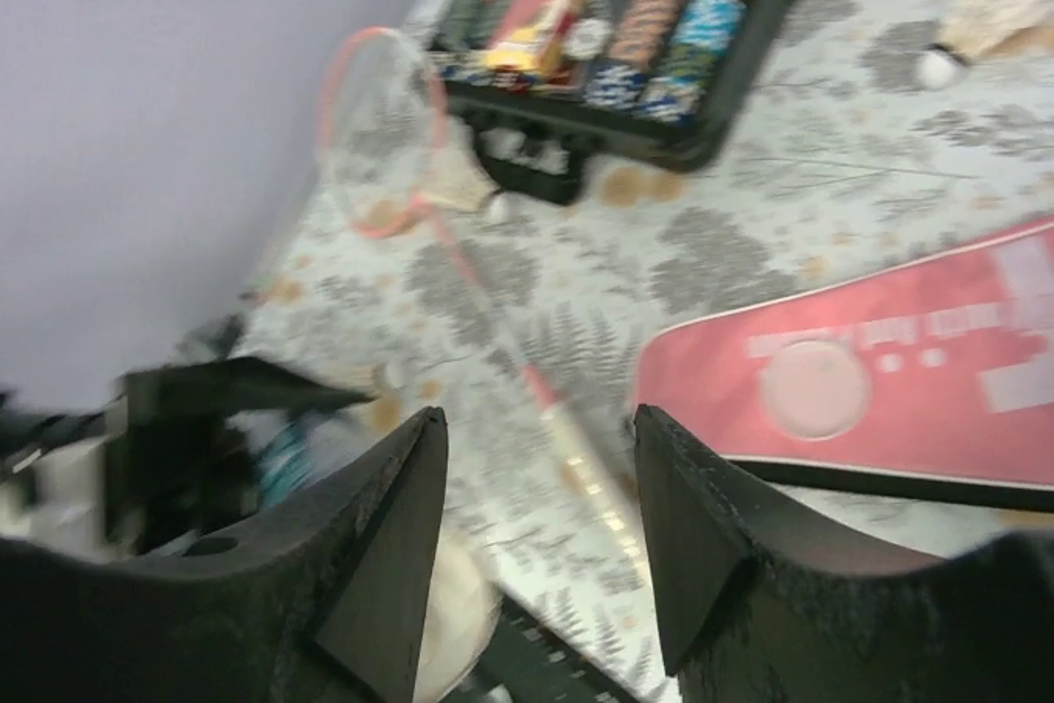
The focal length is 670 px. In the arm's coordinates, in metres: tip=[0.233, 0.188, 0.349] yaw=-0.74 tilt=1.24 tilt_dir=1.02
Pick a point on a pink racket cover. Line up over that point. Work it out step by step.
Pink racket cover: pixel (998, 378)
Spot straight below the gripper: (809, 510)
Offset right in the image ~ 0.116 m
Offset up in the image ~ 0.070 m
Image right, in the arm's axes = (cos(yaw), sin(yaw)) = (cos(-0.74), sin(-0.74)) = (0.738, -0.674)
Image up, in the arm's axes = (-sin(yaw), cos(yaw)) = (0.674, 0.738)
Move = offset right * image right + offset up * image up = 0.116 * (0.738, -0.674) + 0.070 * (0.674, 0.738) = (0.133, -0.027) m
Goal = tip + move = (0.233, 0.188) + (0.133, -0.027) = (0.366, 0.161) m
Length of the move = sqrt(0.133**2 + (-0.027)**2) = 0.136 m
Lined up already (within 0.02 m)? 0.136 >= 0.02, so no
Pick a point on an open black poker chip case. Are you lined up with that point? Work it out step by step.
Open black poker chip case: pixel (624, 66)
Spot straight below the gripper: (809, 510)
Offset right in the image ~ -0.087 m
Offset up in the image ~ 0.338 m
Image right, in the arm's axes = (cos(yaw), sin(yaw)) = (cos(-0.74), sin(-0.74)) = (0.738, -0.674)
Image up, in the arm's axes = (-sin(yaw), cos(yaw)) = (0.674, 0.738)
Move = offset right * image right + offset up * image up = -0.087 * (0.738, -0.674) + 0.338 * (0.674, 0.738) = (0.164, 0.308) m
Goal = tip + move = (0.233, 0.188) + (0.164, 0.308) = (0.397, 0.496) m
Length of the move = sqrt(0.164**2 + 0.308**2) = 0.349 m
Lined up (within 0.02 m)? 0.349 >= 0.02, so no
